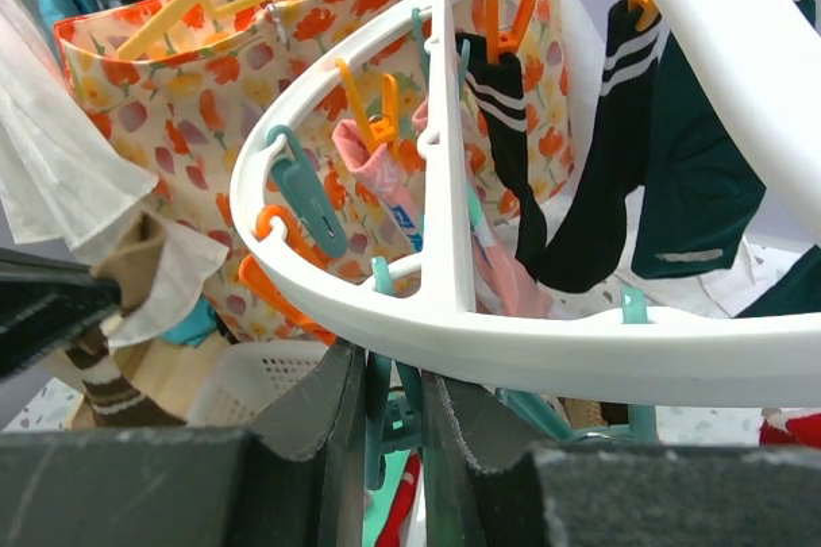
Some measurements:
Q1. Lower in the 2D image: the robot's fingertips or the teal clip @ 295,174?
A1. The robot's fingertips.

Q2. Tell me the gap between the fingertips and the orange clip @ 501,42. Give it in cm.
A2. 26 cm.

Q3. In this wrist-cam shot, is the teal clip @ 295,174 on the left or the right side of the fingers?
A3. Left.

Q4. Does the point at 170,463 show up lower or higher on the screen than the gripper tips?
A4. Lower.

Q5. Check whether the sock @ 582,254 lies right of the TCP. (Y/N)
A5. Y.

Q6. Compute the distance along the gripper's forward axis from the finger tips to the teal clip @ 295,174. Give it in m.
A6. 0.09 m.

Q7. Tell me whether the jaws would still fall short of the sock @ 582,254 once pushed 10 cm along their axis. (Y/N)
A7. Y.

